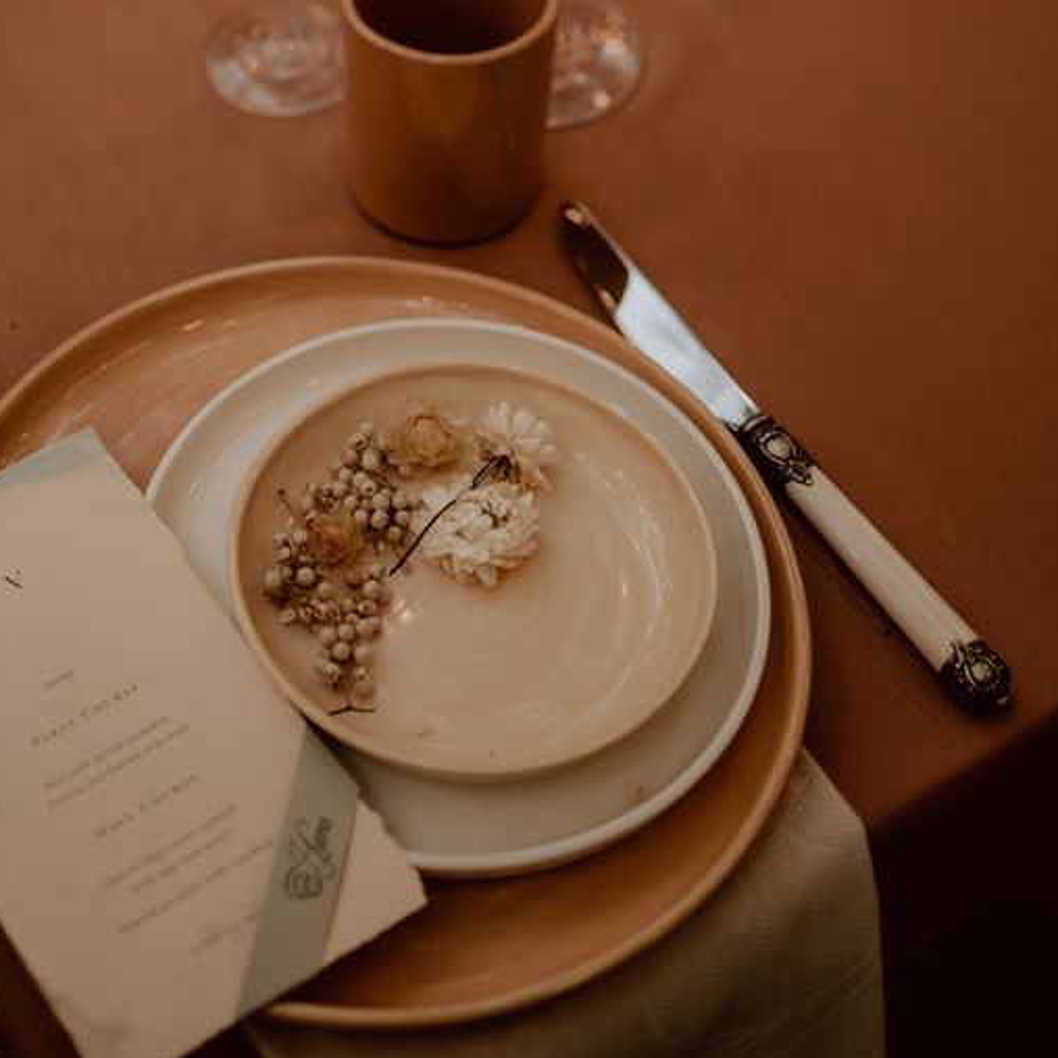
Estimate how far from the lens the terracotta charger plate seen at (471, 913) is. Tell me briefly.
Around 59.7 centimeters.
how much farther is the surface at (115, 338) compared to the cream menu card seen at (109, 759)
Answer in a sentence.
The gap is 11.2 centimeters.
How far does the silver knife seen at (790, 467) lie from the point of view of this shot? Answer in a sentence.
It's roughly 69.8 centimeters from the lens.
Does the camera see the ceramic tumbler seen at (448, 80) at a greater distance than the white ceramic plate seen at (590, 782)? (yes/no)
Yes
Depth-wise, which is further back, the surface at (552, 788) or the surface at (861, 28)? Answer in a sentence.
That's the surface at (861, 28).
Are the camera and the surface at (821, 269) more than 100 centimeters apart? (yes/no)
No
